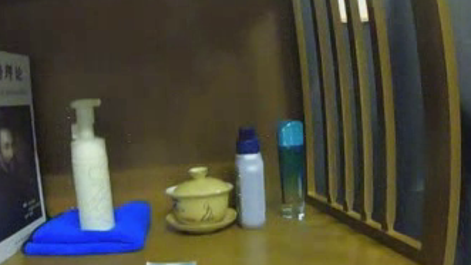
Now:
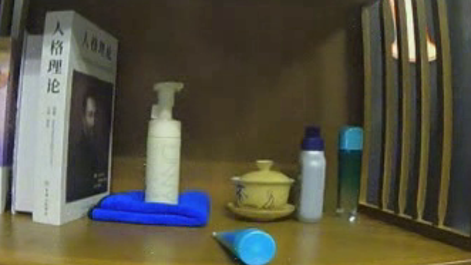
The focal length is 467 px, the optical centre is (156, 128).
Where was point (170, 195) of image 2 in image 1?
[104, 218]
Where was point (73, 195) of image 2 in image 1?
[2, 234]
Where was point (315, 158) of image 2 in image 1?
[252, 162]
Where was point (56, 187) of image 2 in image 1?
out of view
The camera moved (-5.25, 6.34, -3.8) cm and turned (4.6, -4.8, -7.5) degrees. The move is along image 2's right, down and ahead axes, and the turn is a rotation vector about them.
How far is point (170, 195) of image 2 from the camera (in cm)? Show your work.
Match in image 1: (104, 218)
Lens distortion: too large to triangulate
Depth by eye ≈ 58.1 cm
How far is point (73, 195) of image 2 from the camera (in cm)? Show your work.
Match in image 1: (2, 234)
Lens distortion: too large to triangulate
Depth by eye ≈ 52.1 cm
